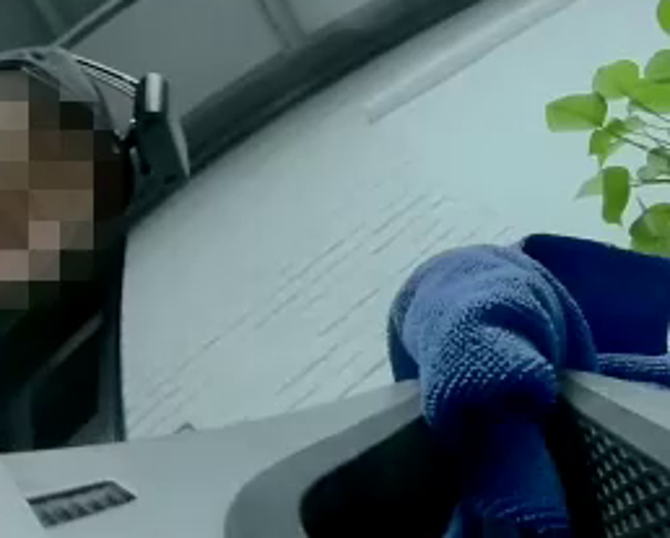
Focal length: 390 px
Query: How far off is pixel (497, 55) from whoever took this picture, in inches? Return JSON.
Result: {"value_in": 61.7}
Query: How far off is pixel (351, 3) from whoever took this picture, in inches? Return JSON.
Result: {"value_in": 66.5}
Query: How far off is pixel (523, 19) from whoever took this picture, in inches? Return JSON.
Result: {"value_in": 62.9}
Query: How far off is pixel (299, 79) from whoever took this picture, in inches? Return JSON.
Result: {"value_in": 86.1}
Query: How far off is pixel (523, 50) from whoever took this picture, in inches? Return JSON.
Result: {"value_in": 59.1}
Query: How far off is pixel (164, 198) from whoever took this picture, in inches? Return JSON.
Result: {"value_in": 91.6}
